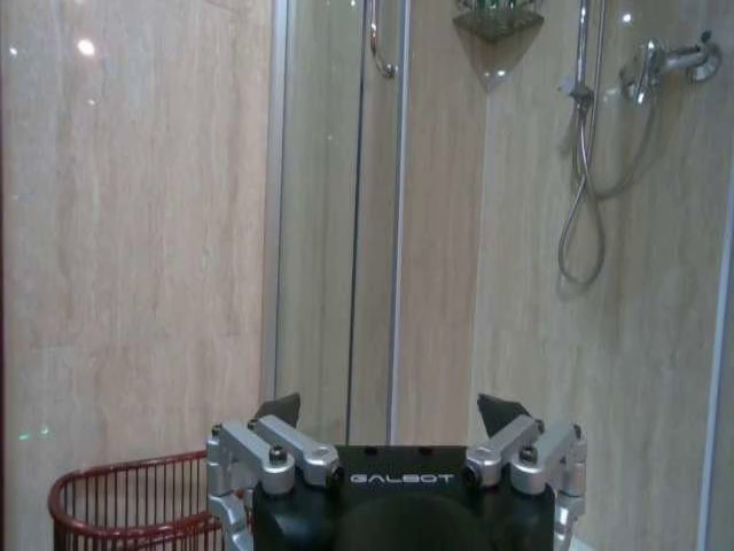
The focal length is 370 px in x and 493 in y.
> What distance is the surface at <523, 106> from the camera at? Reply in plain English.
Approximately 1.28 m.
> Estimate how far the surface at <526, 392> lies from the surface at <462, 188> in the physical scene. Reply in plain English.
Around 0.57 m.
> How much distance separates the camera from the surface at <664, 340>? Reply in plain English.
Its depth is about 0.95 m.
> Are the camera and the surface at <462, 188> separated by more than 2.3 m? Answer yes or no.
No
> I'd like the distance from the camera to the surface at <117, 325>. Reply in plain English.
Estimated at 0.79 m.
> Checking: how far is the surface at <526, 392> from my camera right now? Reply in plain English.
Somewhere near 1.23 m.
